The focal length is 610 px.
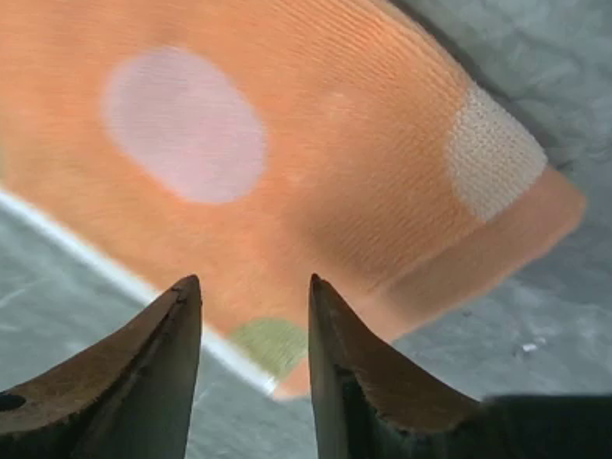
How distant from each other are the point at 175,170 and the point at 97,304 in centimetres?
9.2

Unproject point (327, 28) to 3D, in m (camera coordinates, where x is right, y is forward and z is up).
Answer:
(0.005, 0.130, 0.043)

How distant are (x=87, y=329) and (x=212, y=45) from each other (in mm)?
152

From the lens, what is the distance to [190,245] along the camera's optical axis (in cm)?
18.5

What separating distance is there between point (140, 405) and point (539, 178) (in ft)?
0.332

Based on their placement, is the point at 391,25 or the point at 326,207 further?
the point at 326,207

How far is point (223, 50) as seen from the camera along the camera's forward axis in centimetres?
14.1

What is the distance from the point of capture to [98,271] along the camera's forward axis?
220mm

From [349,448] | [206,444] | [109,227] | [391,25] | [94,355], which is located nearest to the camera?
[349,448]

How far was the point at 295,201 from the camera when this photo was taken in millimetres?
163

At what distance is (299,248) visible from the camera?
0.565 ft

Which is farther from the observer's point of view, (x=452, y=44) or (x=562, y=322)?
(x=562, y=322)

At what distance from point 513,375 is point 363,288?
0.060m

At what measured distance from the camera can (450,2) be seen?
12.7cm

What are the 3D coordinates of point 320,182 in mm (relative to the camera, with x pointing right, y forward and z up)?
(3, 157, 12)

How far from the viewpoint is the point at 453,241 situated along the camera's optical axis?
0.156 meters

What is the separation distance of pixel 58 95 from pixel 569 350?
162 mm

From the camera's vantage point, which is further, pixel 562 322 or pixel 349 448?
pixel 562 322

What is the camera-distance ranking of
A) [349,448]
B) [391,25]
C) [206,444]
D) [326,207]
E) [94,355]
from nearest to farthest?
1. [349,448]
2. [94,355]
3. [391,25]
4. [326,207]
5. [206,444]

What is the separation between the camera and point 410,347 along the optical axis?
200 mm

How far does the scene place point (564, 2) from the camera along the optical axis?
12.2cm

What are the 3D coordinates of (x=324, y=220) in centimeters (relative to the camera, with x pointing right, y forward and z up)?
(0.5, 16.3, 0.3)

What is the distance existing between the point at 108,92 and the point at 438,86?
0.084 m
